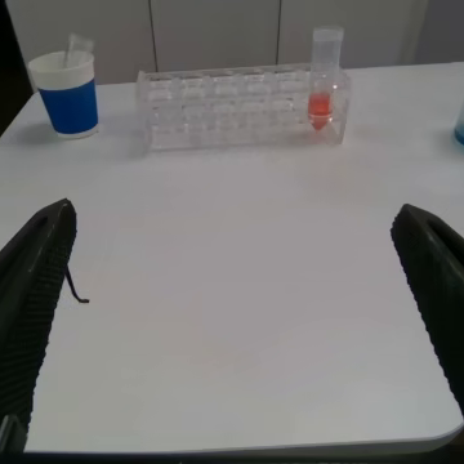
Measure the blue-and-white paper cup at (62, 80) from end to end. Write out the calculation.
Real size ≈ 10.8 cm
Edges: (60, 51), (66, 136)
Apparent size = √((66 - 60)² + (136 - 51)²) = 85 px
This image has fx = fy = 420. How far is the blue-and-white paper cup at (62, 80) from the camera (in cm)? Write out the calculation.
Depth = focal length × real size / apparent size = 420 × 10.8 / 85 = 53.4 cm
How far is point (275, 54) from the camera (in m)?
1.376
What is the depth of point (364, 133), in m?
0.504
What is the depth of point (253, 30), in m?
1.323
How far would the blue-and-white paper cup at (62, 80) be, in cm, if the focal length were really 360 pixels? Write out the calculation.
Depth = focal length × real size / apparent size = 360 × 10.8 / 85 = 45.7 cm
